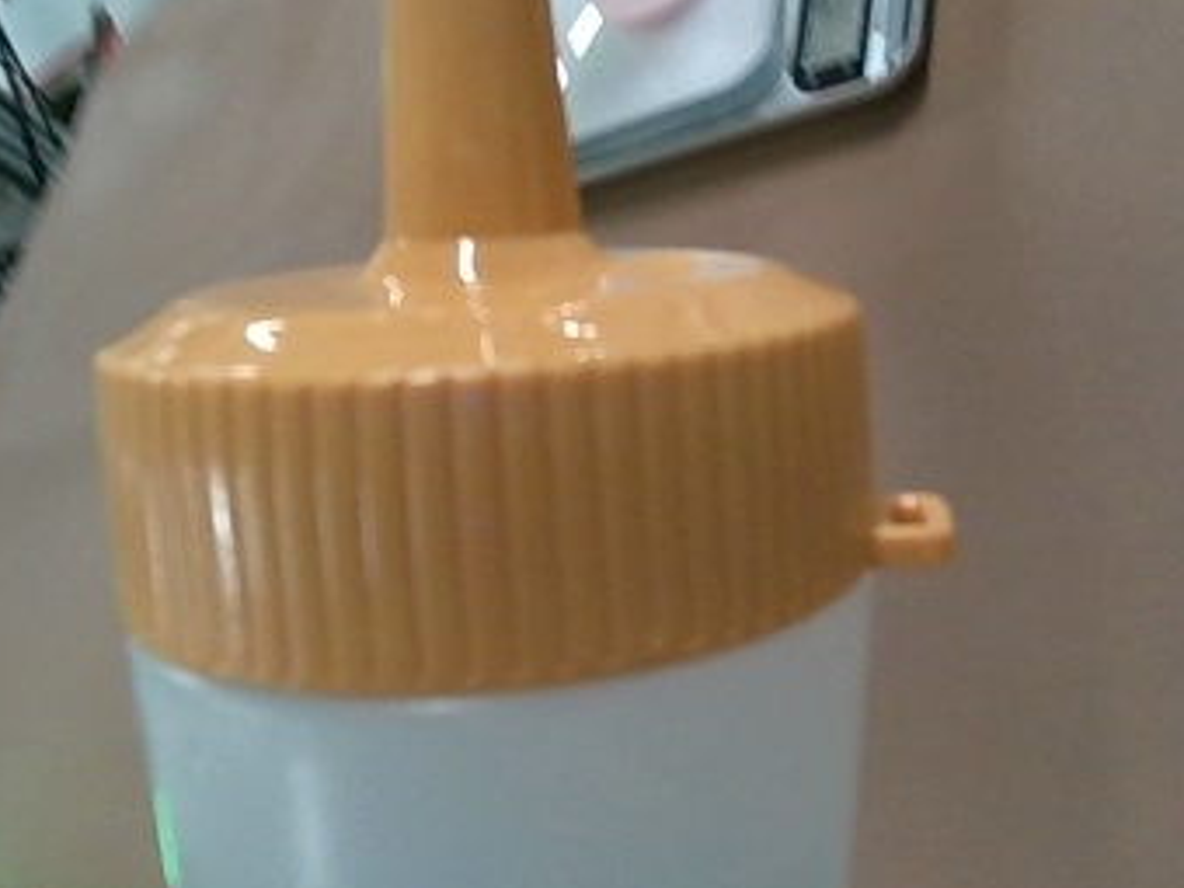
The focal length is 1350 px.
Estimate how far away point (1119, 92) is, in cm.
43.5
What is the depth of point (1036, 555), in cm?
37.1
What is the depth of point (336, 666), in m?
0.083
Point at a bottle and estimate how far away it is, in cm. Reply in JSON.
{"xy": [499, 517], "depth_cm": 8.1}
